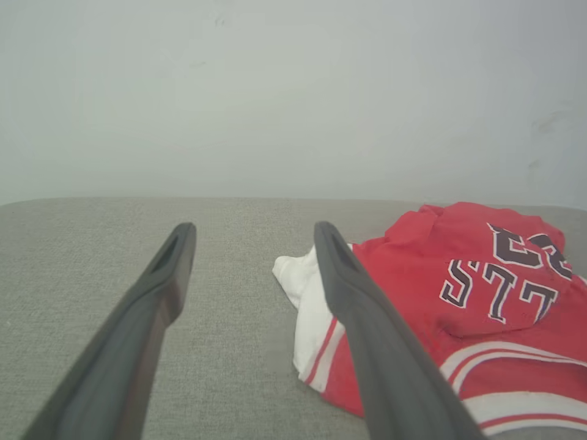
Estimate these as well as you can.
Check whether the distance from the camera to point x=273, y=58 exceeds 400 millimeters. Yep
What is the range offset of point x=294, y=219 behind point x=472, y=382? Roughly 180 millimeters
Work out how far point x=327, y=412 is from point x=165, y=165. Roughly 555 millimeters
